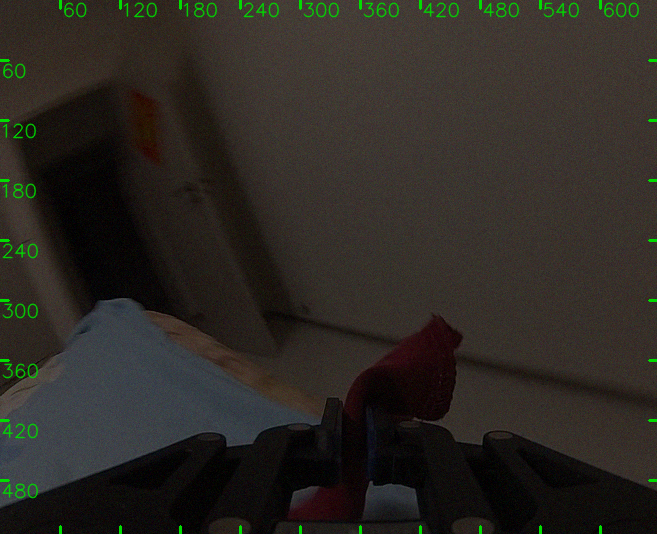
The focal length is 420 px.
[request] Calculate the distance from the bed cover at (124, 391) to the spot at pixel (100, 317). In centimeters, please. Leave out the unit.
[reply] 75
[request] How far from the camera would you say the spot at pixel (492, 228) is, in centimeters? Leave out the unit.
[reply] 122
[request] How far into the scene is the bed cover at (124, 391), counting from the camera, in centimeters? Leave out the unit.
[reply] 51
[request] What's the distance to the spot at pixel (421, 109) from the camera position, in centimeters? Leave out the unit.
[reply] 121
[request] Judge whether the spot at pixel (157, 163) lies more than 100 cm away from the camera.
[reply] yes
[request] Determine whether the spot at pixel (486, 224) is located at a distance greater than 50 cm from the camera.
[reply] yes
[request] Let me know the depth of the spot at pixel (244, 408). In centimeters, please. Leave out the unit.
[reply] 34
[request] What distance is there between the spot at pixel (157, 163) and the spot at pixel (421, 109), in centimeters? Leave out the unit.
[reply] 169
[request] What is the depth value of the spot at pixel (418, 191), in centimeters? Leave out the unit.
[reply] 139
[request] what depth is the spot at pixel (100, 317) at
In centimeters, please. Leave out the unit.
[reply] 113
